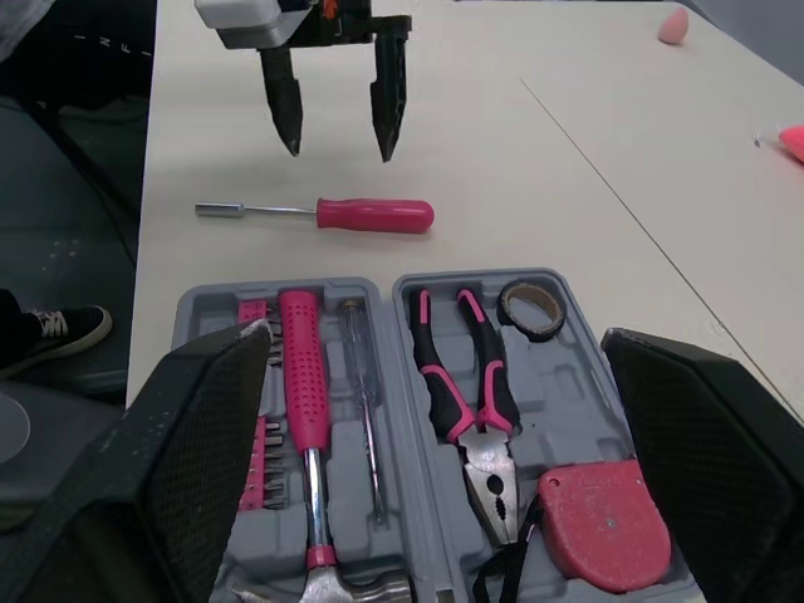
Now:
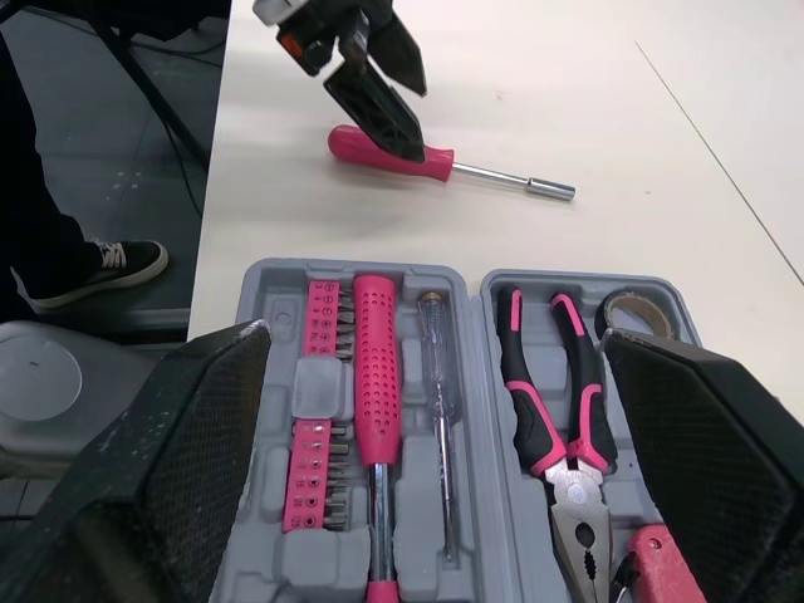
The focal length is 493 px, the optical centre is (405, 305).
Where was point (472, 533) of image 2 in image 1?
[397, 496]
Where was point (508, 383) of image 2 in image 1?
[421, 369]
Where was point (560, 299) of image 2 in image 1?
[463, 294]
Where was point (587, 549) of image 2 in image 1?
[497, 496]
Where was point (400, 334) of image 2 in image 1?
[323, 339]
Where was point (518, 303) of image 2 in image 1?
[426, 301]
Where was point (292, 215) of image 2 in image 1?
[220, 249]
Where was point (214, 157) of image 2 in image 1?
[144, 206]
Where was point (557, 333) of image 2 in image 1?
[464, 324]
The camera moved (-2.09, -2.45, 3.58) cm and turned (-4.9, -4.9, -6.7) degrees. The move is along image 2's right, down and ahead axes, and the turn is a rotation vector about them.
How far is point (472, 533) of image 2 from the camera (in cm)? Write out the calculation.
Same point in image 1: (397, 496)
Lens distortion: small
Without the rotation = (397, 496) rotated by (4.9, 4.9, 6.7) degrees = (420, 449)
Parallax in y = 449 - 533 = -84 px
Pixels from centre = 449 - 305 = 144 px
Depth = (focal length × move down - pixels from centre × move ahead) / parallax = (493 × (-2.45) - 144 × 3.58) / (-84) = (-1207.85 - 515.52) / (-84) = -1723.37 / (-84) = 20.5 cm
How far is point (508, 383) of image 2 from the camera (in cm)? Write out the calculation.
Same point in image 1: (421, 369)
Lens distortion: small
Without the rotation = (421, 369) rotated by (4.9, 4.9, 6.7) degrees = (458, 331)
Parallax in y = 331 - 383 = -52 px
Pixels from centre = 331 - 305 = 26 px
Depth = (focal length × move down - pixels from centre × move ahead) / parallax = (493 × (-2.45) - 26 × 3.58) / (-52) = (-1207.85 - 93.08) / (-52) = -1300.93 / (-52) = 25.0 cm
